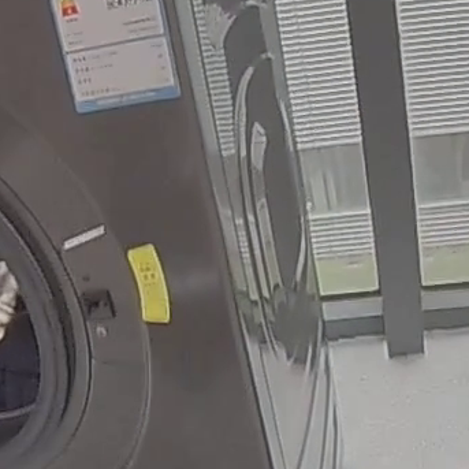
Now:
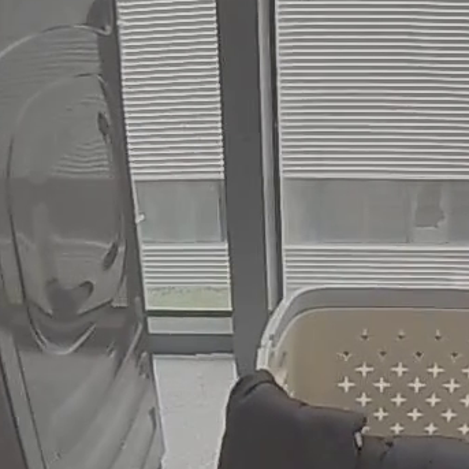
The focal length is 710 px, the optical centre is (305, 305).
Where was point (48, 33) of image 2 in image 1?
[242, 9]
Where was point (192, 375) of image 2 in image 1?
[341, 361]
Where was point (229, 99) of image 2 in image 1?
[366, 68]
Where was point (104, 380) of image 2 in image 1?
[309, 382]
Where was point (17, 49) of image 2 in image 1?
[226, 29]
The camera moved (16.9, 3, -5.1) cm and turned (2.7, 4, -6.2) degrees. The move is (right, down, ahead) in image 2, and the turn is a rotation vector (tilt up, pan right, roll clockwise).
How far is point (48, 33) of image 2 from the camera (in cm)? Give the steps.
Same point in image 1: (242, 9)
Lens distortion: too large to triangulate
Depth by eye ≈ 60.0 cm
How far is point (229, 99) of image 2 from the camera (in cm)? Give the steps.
Same point in image 1: (366, 68)
Lens distortion: too large to triangulate
Depth by eye ≈ 106.9 cm
